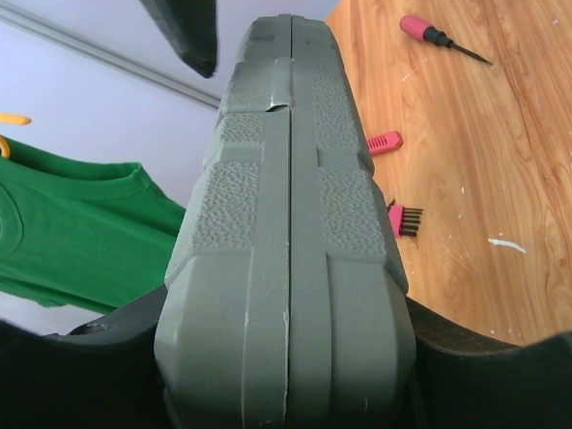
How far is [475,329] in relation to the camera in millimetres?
317

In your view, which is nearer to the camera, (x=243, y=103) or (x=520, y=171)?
(x=243, y=103)

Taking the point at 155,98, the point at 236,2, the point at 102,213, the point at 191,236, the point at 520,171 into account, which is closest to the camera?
the point at 191,236

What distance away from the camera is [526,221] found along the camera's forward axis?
0.306 m

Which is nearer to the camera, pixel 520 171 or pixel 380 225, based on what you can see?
pixel 380 225

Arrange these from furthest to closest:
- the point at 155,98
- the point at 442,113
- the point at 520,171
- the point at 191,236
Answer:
1. the point at 155,98
2. the point at 442,113
3. the point at 520,171
4. the point at 191,236

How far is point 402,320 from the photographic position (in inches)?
2.40

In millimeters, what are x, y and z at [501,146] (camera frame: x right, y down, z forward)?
(197, -62, 341)

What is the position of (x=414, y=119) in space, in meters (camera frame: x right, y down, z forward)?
(0.153, -0.114, 0.449)

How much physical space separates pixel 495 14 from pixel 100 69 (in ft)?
2.687

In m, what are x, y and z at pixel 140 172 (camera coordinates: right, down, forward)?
(-0.179, -0.052, 0.463)

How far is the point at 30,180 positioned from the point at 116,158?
41.5 centimetres

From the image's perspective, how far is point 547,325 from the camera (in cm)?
27.3

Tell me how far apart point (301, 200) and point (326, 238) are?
0.011 metres

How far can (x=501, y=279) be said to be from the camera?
31.0cm

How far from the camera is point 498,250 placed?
32.0 cm

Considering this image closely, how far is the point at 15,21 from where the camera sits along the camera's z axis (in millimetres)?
784

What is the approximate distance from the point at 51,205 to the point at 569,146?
0.520 metres

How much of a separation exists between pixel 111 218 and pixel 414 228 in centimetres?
35.8

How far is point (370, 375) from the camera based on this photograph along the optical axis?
0.031 meters

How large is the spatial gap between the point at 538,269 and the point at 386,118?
0.272m

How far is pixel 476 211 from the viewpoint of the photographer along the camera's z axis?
1.136 ft

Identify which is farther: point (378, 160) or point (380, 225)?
point (378, 160)
